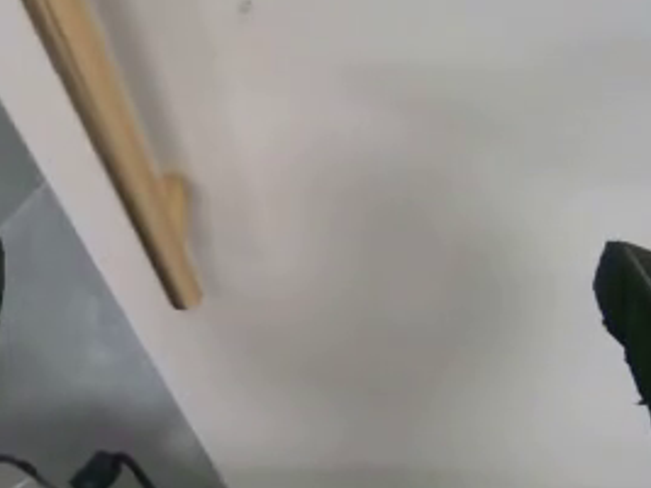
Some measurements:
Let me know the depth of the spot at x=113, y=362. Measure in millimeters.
Maybe 806 mm.
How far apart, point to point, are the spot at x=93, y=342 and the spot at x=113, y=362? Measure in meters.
I'd say 0.033 m.
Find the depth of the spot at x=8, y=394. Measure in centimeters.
Approximately 80.5 cm.
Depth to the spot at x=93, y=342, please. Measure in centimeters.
Looks like 81.9 cm.
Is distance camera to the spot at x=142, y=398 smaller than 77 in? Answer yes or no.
Yes
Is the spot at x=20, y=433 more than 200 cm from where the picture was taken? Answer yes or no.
No
